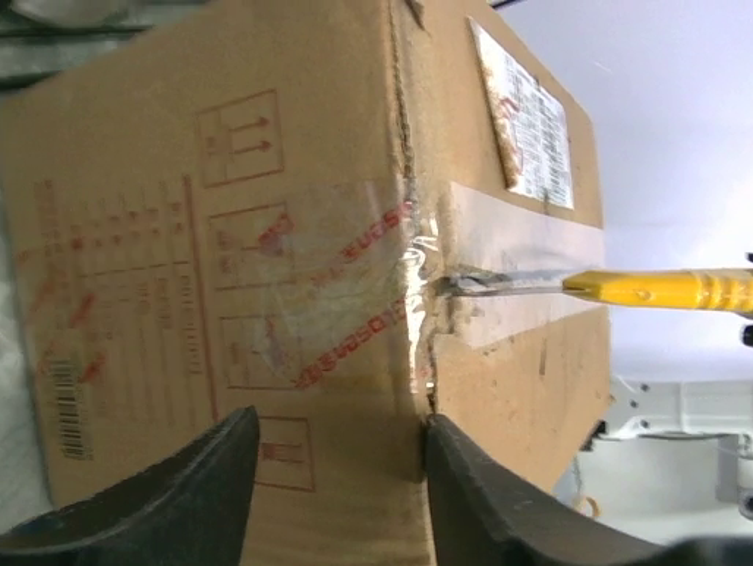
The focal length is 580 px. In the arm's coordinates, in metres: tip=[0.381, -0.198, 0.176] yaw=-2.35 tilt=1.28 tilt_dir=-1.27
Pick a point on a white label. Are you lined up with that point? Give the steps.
White label: at (531, 123)
Where the gripper would land if it went straight down: (338, 423)
Gap right in the picture: about 0.096 m
Gap up in the picture: about 0.122 m
Picture right, in the arm's axes = (cos(yaw), sin(yaw)) = (cos(-2.35), sin(-2.35)) = (-0.703, -0.711)
Picture up, in the arm's axes = (-sin(yaw), cos(yaw)) = (0.711, -0.703)
Move = gap right * picture right + gap up * picture up = 0.096 * (-0.703, -0.711) + 0.122 * (0.711, -0.703) = (0.019, -0.154) m
Goal = tip + move = (0.381, -0.198) + (0.019, -0.154) = (0.400, -0.352) m
Length of the move = sqrt(0.019^2 + (-0.154)^2) = 0.155 m
Lined up (within 0.02 m)? 0.155 >= 0.02, so no
